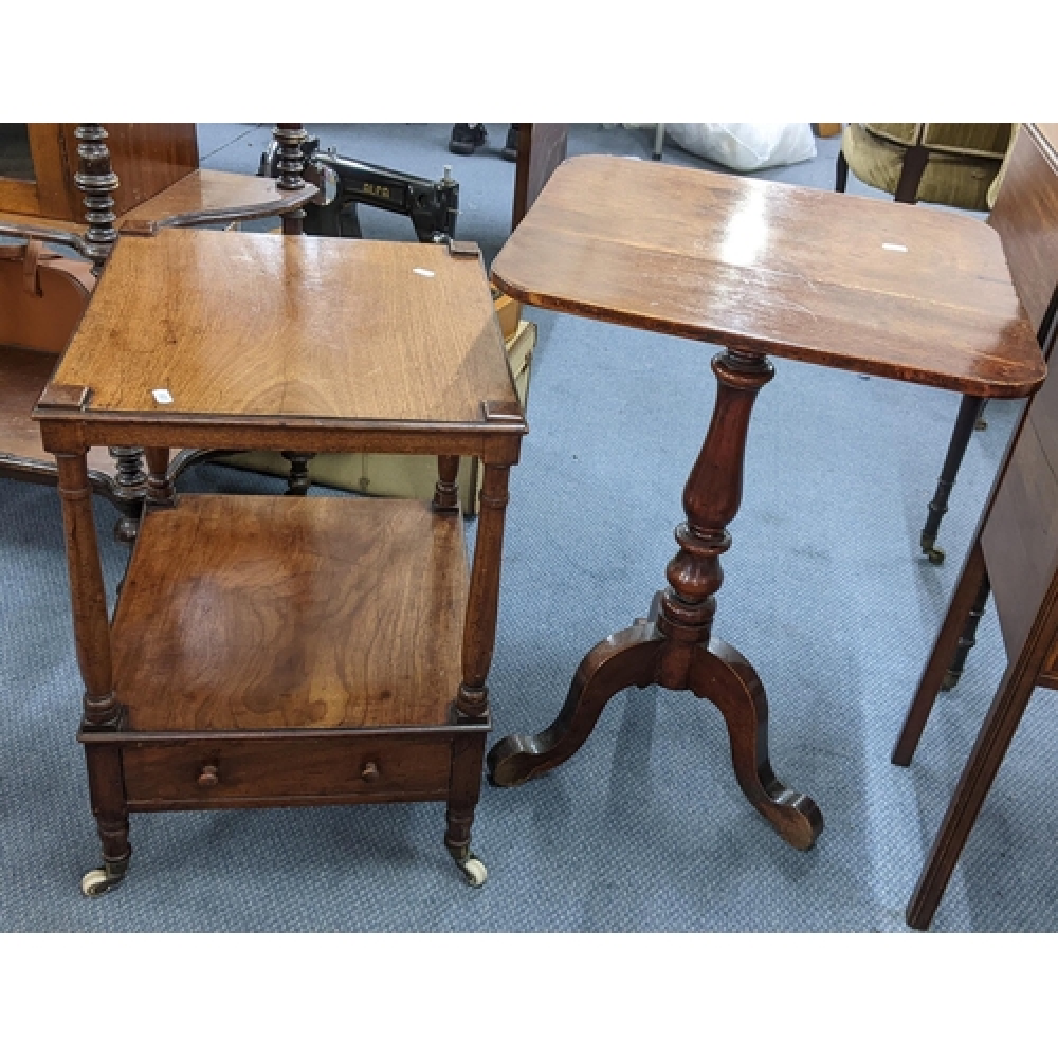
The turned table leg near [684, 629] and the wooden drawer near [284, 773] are 1.7 feet apart.
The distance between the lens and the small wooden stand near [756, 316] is 5.7 feet.
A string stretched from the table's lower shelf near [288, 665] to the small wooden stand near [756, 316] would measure 2.2 feet.
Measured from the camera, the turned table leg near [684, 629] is 6.8 feet away.
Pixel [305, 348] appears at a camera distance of 5.9 feet.
